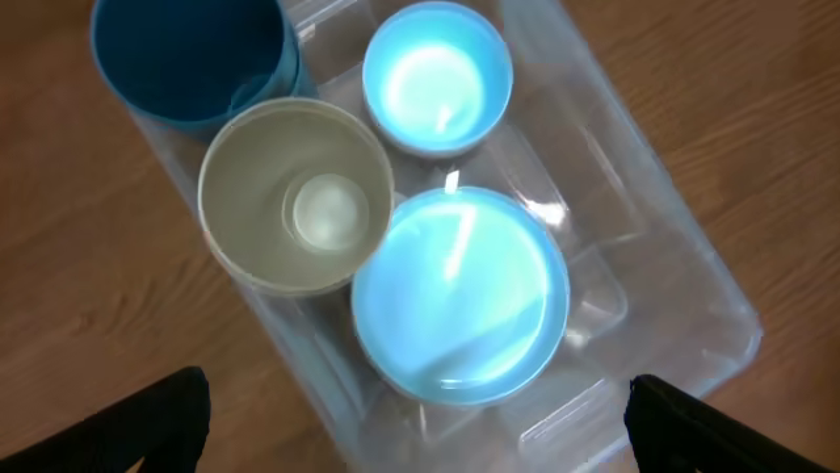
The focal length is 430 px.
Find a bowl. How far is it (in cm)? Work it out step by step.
Position in the image: (436, 79)
Opposite edges: (362, 80), (513, 80)
Apparent size = 513 - 362 = 151 px
Real size ~ 12.4 cm
Distance from the camera = focal length * real size / apparent size = 430 * 12.4 / 151 = 35.3 cm
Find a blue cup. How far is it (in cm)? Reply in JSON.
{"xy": [190, 59], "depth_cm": 26.1}
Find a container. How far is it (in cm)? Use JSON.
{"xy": [683, 302], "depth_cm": 35.0}
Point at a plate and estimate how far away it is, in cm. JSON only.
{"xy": [458, 296], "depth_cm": 38.9}
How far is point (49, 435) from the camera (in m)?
0.39
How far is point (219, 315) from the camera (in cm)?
39.6
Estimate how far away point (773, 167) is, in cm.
42.8
